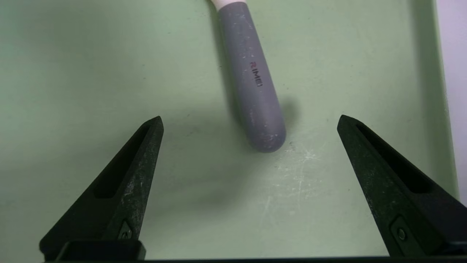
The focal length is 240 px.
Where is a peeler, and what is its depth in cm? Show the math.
Location: (251, 80)
Endpoints: (231, 79), (268, 68)
Span in pixels = sqrt((268 - 231)^2 + (79 - 68)^2) = 39 px
Real span: about 2.1 cm
Distance from the camera = focal length * real span / span in pixels = 240 * 2.1 / 39 = 12.9 cm
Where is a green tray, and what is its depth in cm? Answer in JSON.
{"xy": [91, 73], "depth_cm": 13.4}
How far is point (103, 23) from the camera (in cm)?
13.2
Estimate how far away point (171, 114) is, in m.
0.142
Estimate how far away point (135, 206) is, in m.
0.085
